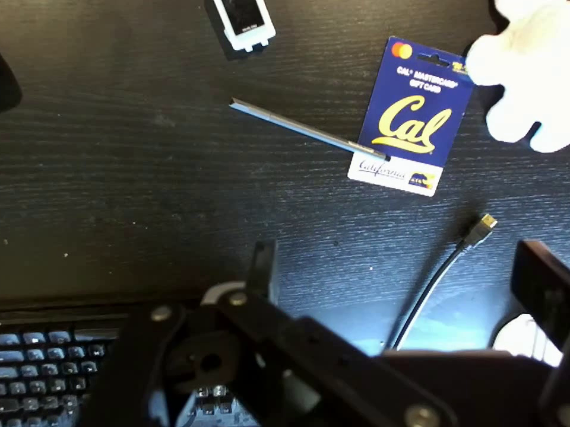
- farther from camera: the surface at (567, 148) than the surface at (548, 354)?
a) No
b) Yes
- a
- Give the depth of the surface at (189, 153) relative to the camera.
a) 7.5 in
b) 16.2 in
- b
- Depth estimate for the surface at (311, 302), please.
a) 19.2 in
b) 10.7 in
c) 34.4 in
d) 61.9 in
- a
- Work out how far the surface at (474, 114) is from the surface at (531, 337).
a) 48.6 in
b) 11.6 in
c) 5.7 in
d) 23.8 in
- b
